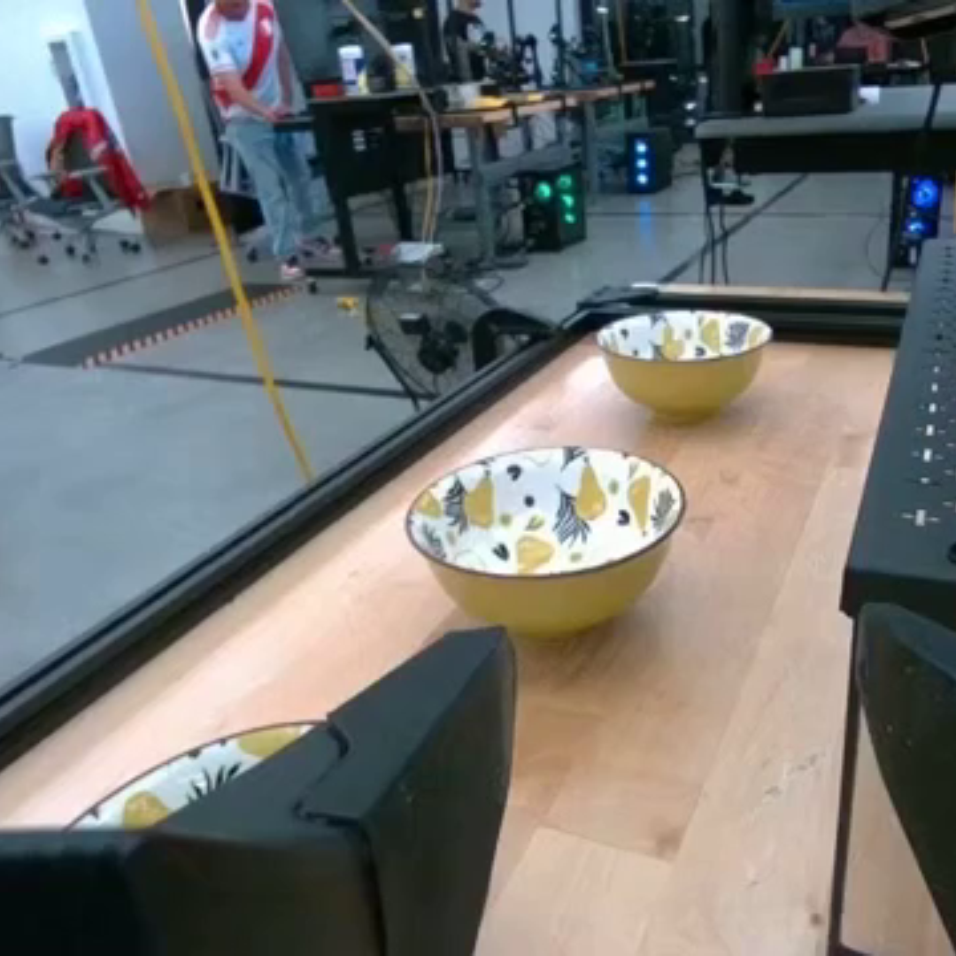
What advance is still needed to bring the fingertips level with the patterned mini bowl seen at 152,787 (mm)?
111
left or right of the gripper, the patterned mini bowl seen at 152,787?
left
